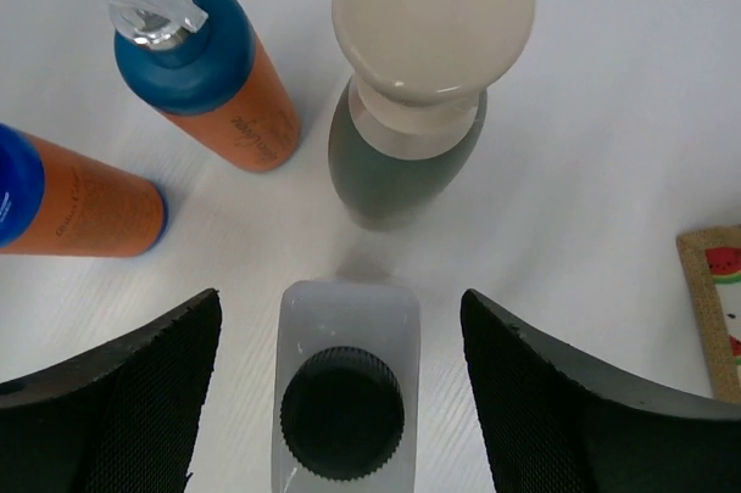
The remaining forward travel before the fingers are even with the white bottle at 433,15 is 1.2 in.
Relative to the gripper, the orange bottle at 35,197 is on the left.
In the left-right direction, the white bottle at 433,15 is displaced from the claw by 0.9 in to the right.
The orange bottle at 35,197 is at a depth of 7.6 in.
